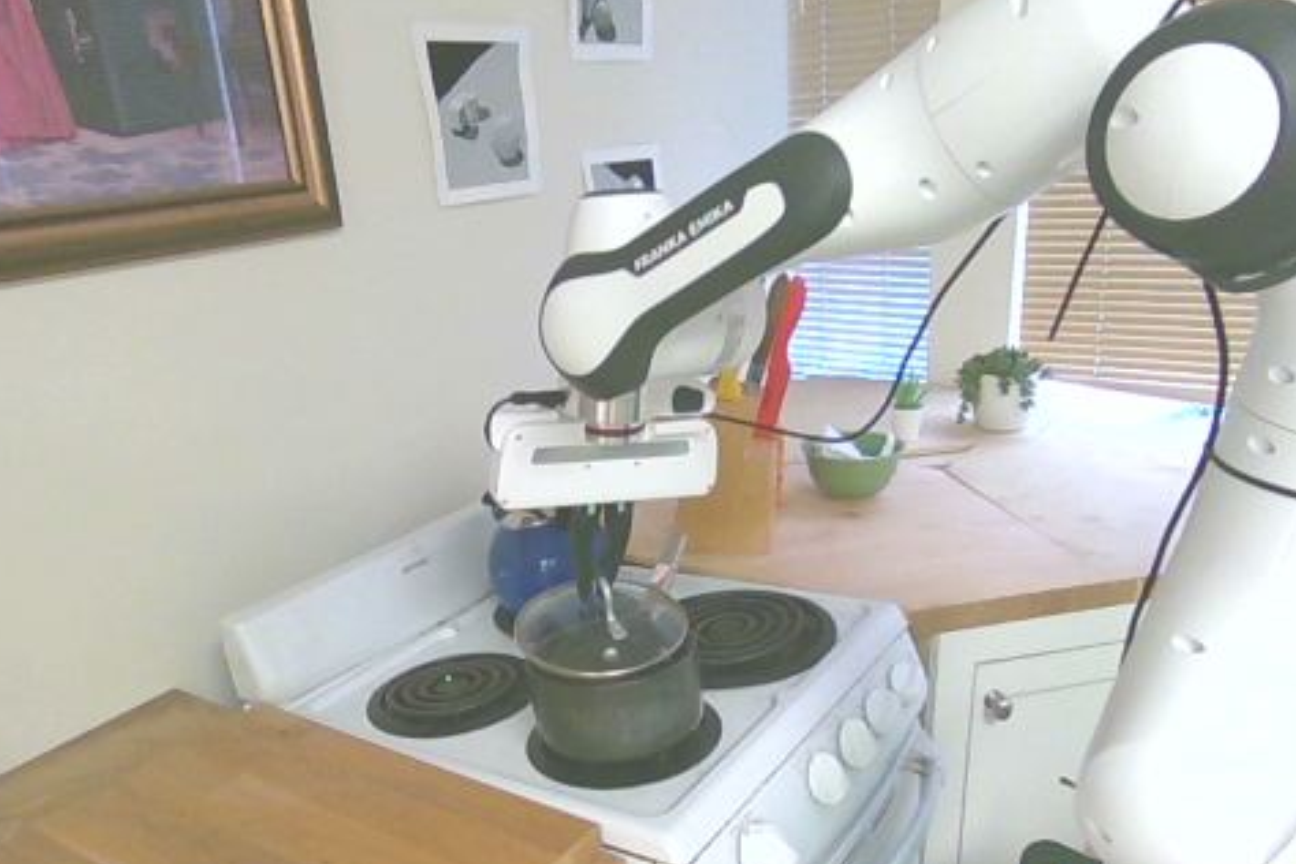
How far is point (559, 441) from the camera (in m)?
0.91
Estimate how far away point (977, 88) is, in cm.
57.3
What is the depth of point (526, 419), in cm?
90.8
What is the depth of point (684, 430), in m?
0.93
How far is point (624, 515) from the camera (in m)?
0.97
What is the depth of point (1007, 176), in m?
0.60
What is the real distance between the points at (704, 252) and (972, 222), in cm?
15.7
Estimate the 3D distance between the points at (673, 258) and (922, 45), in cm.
18.1
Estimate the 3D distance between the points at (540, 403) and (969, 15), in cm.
43.4
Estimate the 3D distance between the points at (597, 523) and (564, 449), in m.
0.08
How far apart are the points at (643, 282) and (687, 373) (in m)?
0.10
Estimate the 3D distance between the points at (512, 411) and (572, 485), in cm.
8.1
